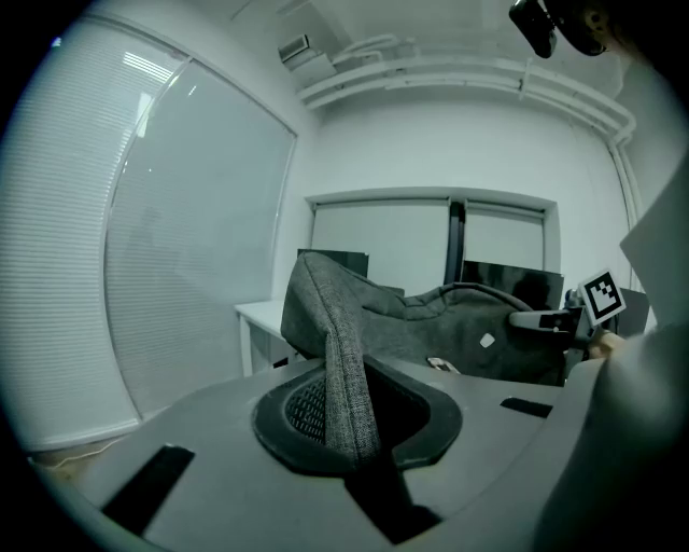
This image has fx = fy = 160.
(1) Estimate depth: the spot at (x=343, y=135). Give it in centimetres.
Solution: Its depth is about 135 centimetres.
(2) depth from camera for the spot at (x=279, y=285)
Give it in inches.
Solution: The spot at (x=279, y=285) sits about 55 inches away.
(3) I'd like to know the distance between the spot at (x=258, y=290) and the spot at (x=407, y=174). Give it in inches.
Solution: ~59 inches
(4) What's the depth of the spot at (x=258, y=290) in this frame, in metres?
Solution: Roughly 1.24 metres.
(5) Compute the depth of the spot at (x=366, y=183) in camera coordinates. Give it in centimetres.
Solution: 123 centimetres, roughly.
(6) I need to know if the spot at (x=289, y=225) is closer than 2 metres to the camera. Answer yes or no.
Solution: Yes.
